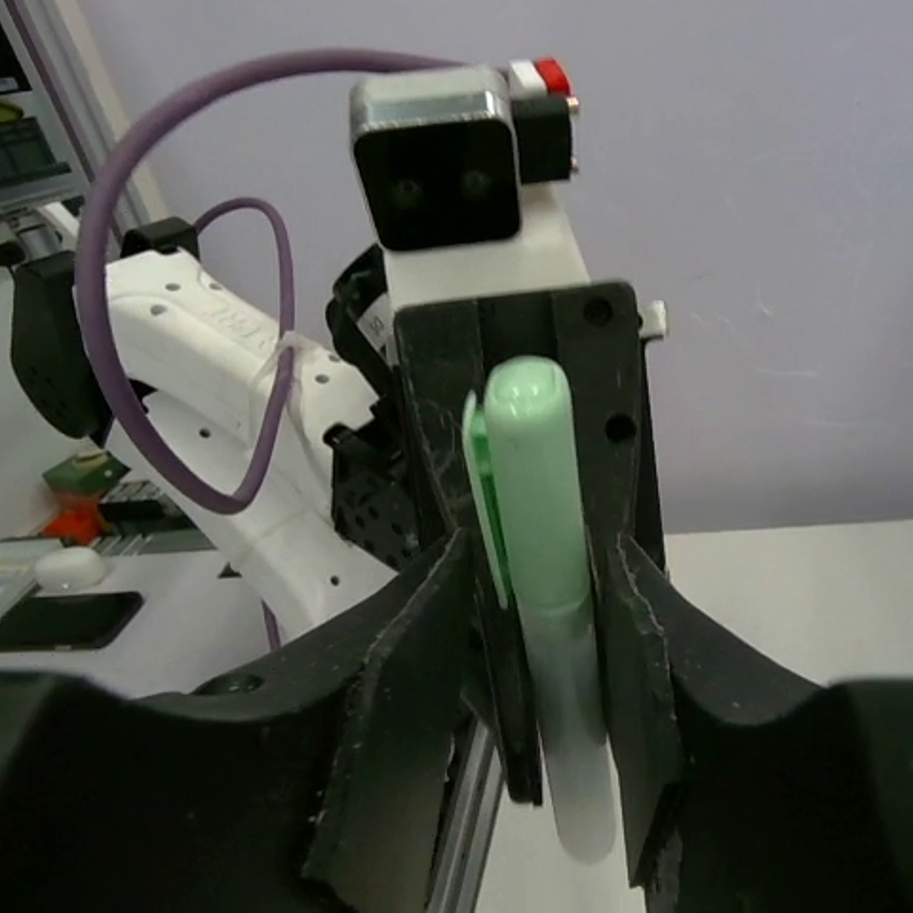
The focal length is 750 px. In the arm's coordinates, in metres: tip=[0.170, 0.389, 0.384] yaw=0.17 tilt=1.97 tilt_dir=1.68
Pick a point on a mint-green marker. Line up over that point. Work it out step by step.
Mint-green marker: at (520, 447)
Going straight down, the gripper lands: below the image
Offset right in the image ≈ 0.004 m
Offset up in the image ≈ -0.019 m (measured parallel to the ground, though from here the point appears above the landing spot)
Image right, in the arm's axes = (cos(yaw), sin(yaw)) = (cos(0.17), sin(0.17)) = (0.986, 0.169)
Image up, in the arm's axes = (-sin(yaw), cos(yaw)) = (-0.169, 0.986)
Move = offset right × image right + offset up × image up = 0.004 × (0.986, 0.169) + (-0.019) × (-0.169, 0.986) = (0.007, -0.018) m
Target = tip + move = (0.170, 0.389) + (0.007, -0.018) = (0.177, 0.371) m
Distance to move = √(0.007² + (-0.018)²) = 0.019 m
Lined up already (within 0.02 m)? 0.019 < 0.02, so yes
